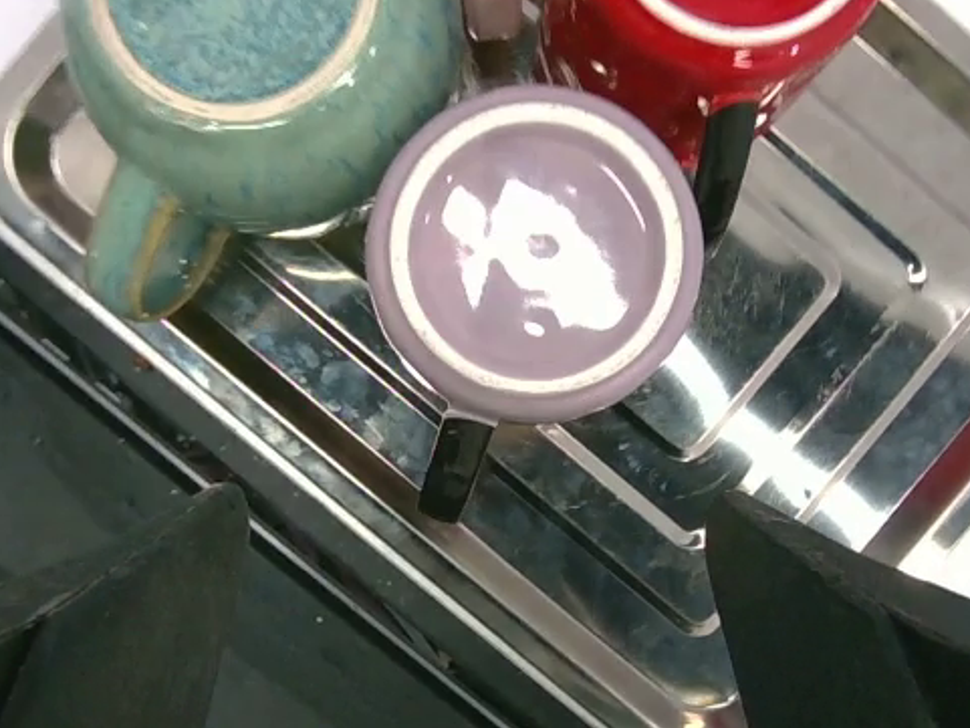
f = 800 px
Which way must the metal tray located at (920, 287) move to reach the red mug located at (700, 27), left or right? left
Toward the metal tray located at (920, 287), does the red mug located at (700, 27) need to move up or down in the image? down
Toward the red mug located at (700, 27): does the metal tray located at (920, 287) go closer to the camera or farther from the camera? closer
